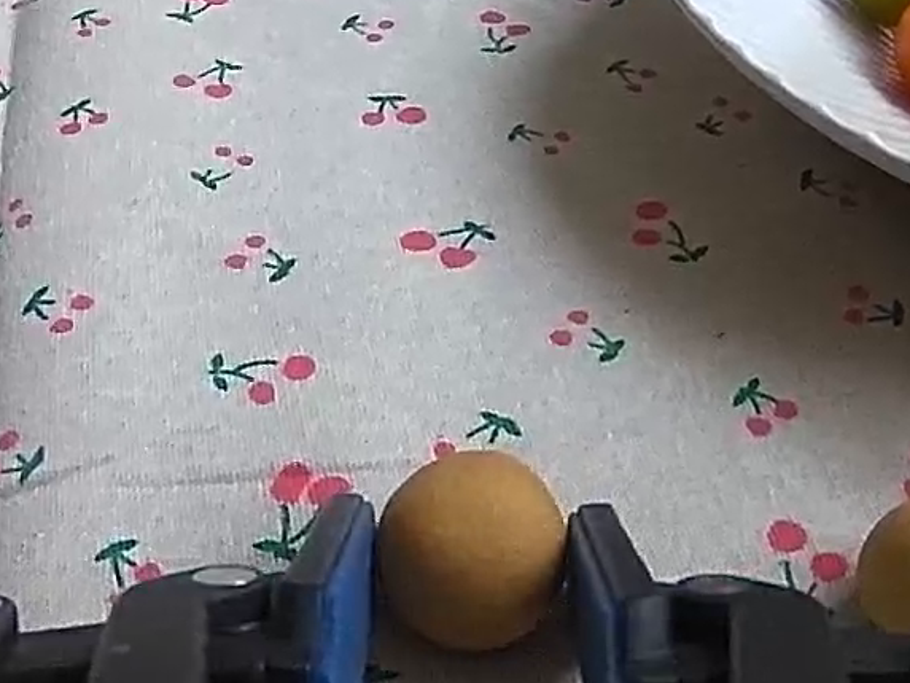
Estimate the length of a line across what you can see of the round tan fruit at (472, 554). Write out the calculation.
Physical size: about 2.6 cm
Opposite edges: (472, 449), (472, 655)
Size in the image = 655 - 449 = 206 px
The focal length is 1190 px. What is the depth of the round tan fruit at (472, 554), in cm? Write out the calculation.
Depth = focal length * physical size / size in the image = 1190 * 2.6 / 206 = 15.0 cm
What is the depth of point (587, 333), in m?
0.205
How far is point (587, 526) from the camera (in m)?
0.137
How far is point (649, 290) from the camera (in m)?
0.214
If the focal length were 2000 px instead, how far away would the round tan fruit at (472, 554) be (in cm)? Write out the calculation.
Depth = focal length * physical size / size in the image = 2000 * 2.6 / 206 = 25.2 cm
